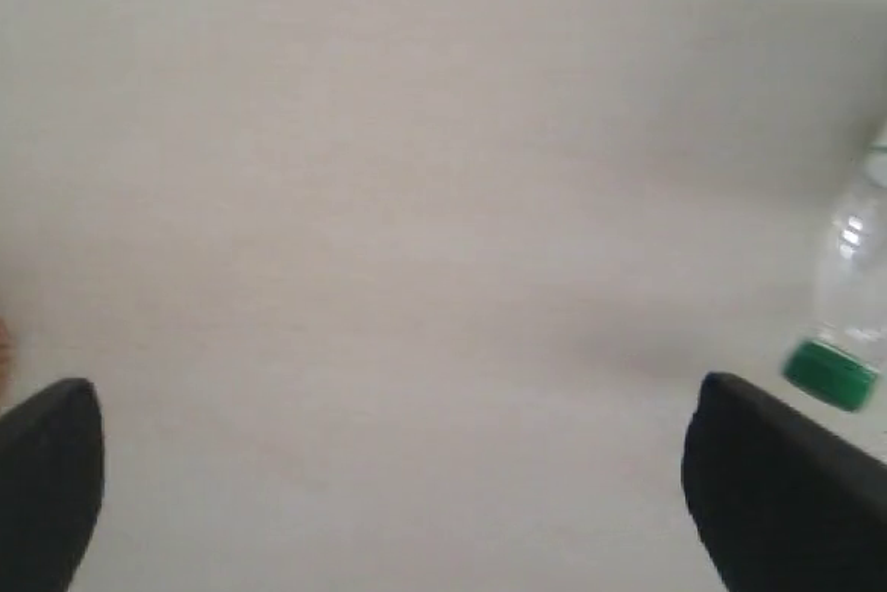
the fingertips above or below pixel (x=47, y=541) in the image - Above.
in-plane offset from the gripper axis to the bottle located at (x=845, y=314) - Right by 20.0 centimeters / down by 8.0 centimeters.
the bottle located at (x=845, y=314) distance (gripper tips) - 29.1 centimeters.
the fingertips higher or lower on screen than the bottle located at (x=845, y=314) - Lower.
